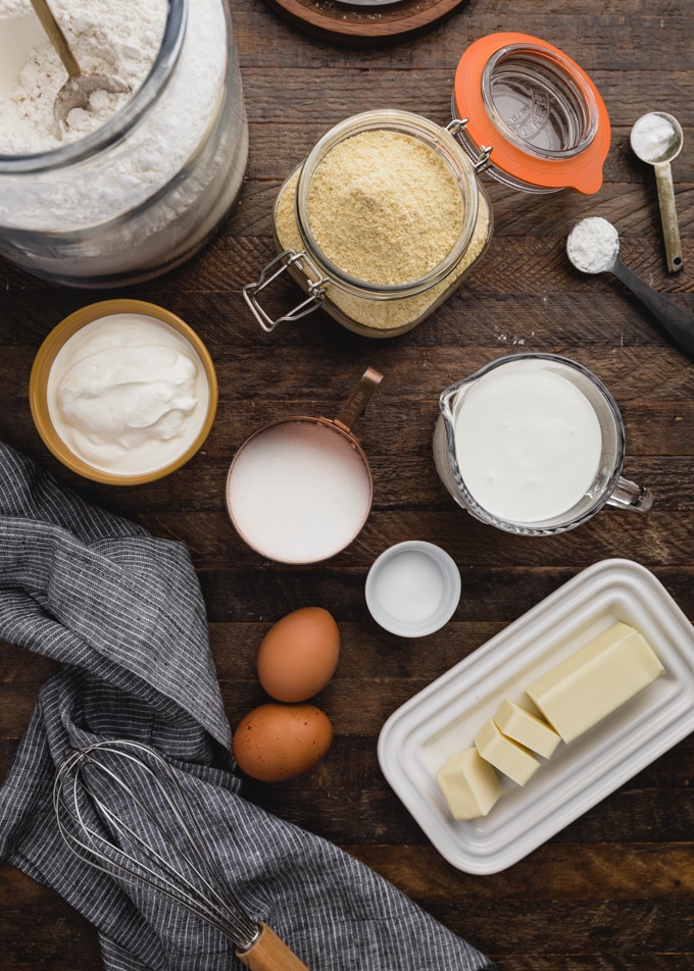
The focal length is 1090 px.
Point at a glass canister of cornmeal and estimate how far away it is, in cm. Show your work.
Pixel: (377, 224)
Edges: (273, 328), (456, 143)
Size in pixels = sqrt((456 - 273)**2 + (328 - 143)**2) = 260 px
True size ~ 13.1 cm
Distance = focal length * true size / size in pixels = 1090 * 13.1 / 260 = 54.9 cm
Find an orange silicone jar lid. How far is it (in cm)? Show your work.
Pixel: (499, 141)
Edges: (468, 47), (599, 188)
Size in pixels = sqrt((599 - 468)**2 + (188 - 47)**2) = 192 px
True size ~ 10.4 cm
Distance = focal length * true size / size in pixels = 1090 * 10.4 / 192 = 59.0 cm
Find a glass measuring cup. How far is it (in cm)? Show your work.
Pixel: (533, 446)
Edges: (441, 411), (651, 495)
Size in pixels = sqrt((651 - 441)**2 + (495 - 411)**2) = 226 px
True size ~ 12.1 cm
Distance = focal length * true size / size in pixels = 1090 * 12.1 / 226 = 58.4 cm
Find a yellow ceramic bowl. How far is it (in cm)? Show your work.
Pixel: (49, 362)
Edges: (41, 346), (200, 444)
Size in pixels = sqrt((200 - 41)**2 + (444 - 346)**2) = 187 px
True size ~ 10.0 cm
Distance = focal length * true size / size in pixels = 1090 * 10.0 / 187 = 58.3 cm
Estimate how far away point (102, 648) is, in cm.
58.8
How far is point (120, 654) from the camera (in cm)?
58.8
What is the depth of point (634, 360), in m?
0.631
